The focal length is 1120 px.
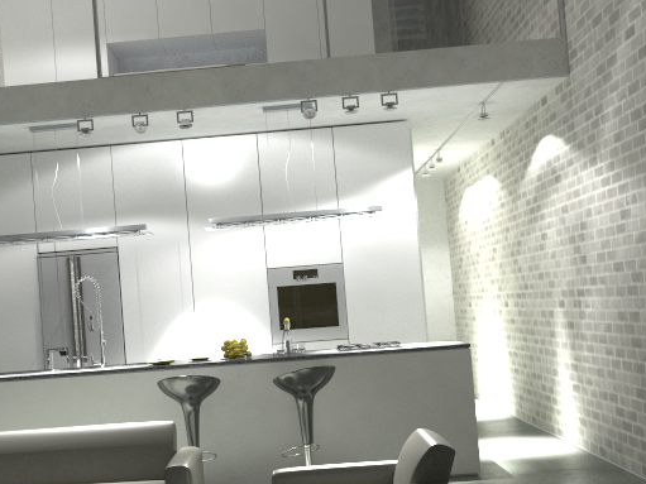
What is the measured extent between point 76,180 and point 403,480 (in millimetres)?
6117

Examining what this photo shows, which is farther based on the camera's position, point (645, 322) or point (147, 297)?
point (147, 297)

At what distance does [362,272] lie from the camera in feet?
34.1

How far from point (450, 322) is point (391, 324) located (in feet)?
19.2

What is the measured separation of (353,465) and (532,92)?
4.99 metres

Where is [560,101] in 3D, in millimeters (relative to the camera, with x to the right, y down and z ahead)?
(1917, -1136, 9372)

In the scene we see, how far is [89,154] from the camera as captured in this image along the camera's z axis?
10.4 meters

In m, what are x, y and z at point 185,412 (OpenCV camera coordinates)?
(-0.98, 1.22, 7.93)

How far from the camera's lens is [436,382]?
8.46 m

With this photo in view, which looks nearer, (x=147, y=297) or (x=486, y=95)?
(x=486, y=95)

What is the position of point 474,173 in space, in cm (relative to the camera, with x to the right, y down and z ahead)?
(179, -81, 1363)

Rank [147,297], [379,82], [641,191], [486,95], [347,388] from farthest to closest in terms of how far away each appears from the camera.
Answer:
1. [147,297]
2. [486,95]
3. [379,82]
4. [347,388]
5. [641,191]

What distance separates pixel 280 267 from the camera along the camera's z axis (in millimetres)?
10373

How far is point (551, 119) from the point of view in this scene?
31.8 feet

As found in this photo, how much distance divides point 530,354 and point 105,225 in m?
4.34

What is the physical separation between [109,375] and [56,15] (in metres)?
5.70

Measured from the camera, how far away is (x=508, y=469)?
864cm

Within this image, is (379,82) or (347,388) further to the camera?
(379,82)

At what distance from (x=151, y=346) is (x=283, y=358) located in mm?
2270

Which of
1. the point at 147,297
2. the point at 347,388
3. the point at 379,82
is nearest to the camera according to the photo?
the point at 347,388

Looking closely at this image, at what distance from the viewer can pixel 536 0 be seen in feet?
32.6

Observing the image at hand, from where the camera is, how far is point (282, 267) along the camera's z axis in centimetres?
1038

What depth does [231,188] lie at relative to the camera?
1040 centimetres
